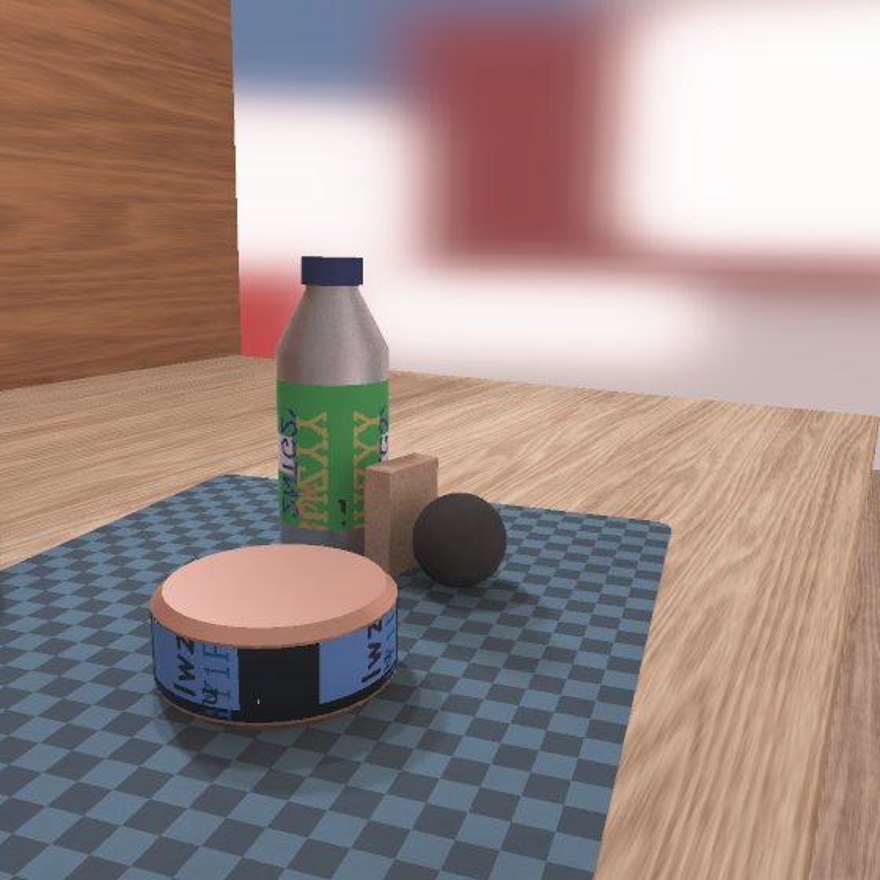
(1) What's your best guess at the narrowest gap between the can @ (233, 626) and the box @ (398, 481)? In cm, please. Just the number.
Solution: 5.4
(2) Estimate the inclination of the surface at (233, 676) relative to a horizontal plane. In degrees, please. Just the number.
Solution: 90
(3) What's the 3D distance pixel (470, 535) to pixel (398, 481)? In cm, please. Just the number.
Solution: 4.5
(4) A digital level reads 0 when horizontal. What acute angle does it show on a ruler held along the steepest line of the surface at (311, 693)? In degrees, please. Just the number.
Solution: 90
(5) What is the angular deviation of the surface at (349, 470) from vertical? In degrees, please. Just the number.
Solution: 0
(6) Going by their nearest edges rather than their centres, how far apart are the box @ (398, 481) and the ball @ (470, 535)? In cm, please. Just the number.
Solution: 0.7
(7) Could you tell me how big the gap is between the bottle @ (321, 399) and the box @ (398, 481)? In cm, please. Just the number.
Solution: 1.5
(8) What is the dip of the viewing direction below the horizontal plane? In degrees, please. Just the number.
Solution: 13
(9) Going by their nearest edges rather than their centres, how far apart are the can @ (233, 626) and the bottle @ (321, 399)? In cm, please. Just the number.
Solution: 7.3
